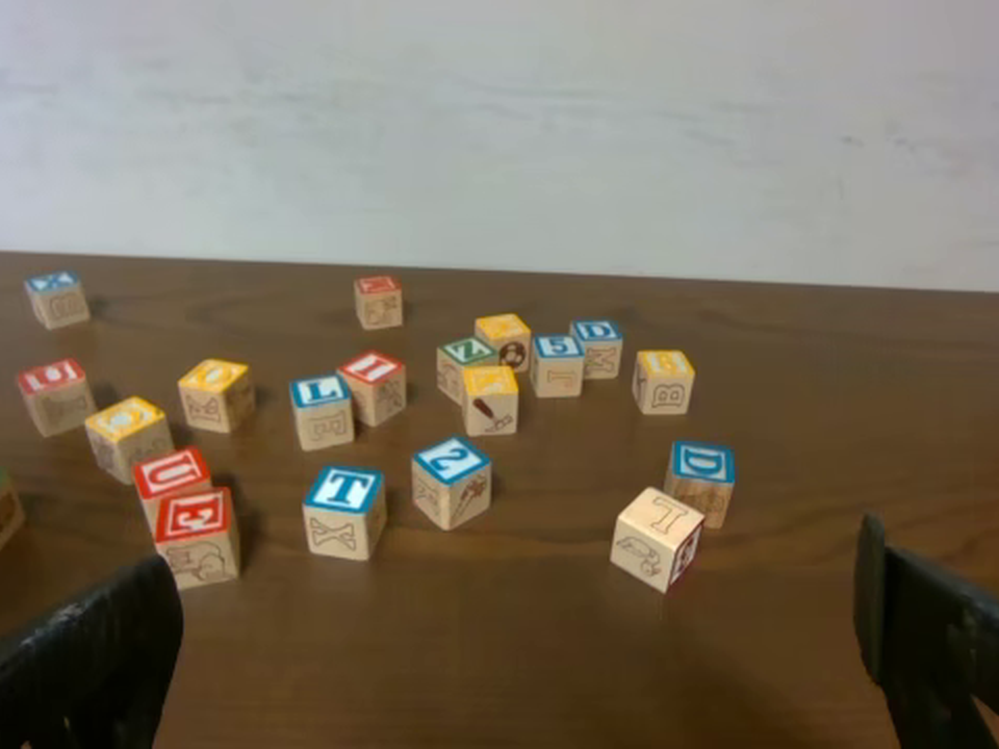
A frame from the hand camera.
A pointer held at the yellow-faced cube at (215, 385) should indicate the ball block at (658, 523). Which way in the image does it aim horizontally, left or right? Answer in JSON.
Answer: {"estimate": "right"}
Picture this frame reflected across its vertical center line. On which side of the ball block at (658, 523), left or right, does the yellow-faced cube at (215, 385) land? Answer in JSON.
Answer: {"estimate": "right"}
